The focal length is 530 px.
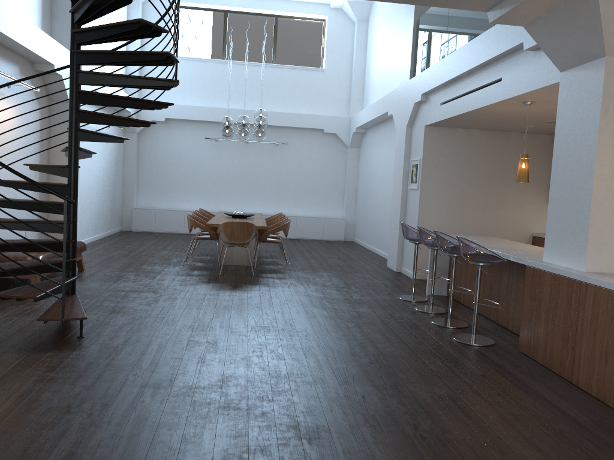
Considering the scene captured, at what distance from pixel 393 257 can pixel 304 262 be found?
5.47 feet

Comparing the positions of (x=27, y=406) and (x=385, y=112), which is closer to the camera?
(x=27, y=406)

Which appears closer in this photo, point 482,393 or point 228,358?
point 482,393

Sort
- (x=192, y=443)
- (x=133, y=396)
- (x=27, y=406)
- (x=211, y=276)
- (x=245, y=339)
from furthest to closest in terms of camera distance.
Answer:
(x=211, y=276) → (x=245, y=339) → (x=133, y=396) → (x=27, y=406) → (x=192, y=443)

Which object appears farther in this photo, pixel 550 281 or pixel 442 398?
pixel 550 281

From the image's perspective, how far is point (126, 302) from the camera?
599 centimetres

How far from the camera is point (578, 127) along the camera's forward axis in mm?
4397

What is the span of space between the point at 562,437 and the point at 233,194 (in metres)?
12.0

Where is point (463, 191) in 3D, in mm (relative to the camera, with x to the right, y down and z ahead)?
(2568, -626, 8742)

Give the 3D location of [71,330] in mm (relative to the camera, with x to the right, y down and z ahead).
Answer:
(-2115, 906, 4767)

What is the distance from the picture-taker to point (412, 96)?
8975 millimetres

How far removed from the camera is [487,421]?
3.35m

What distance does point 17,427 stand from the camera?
292 centimetres

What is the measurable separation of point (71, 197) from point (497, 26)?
4935 mm

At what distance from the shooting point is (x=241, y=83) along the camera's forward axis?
560 inches

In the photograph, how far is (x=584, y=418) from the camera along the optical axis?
347 centimetres

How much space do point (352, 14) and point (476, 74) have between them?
834cm

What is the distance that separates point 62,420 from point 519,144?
7955mm

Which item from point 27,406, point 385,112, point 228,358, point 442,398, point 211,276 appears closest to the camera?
point 27,406

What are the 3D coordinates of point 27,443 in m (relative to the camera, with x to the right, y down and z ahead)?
(-1.45, 1.11, 2.75)

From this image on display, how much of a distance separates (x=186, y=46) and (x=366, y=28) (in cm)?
486

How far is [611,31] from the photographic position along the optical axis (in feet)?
12.9

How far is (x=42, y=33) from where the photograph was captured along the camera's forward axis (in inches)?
290
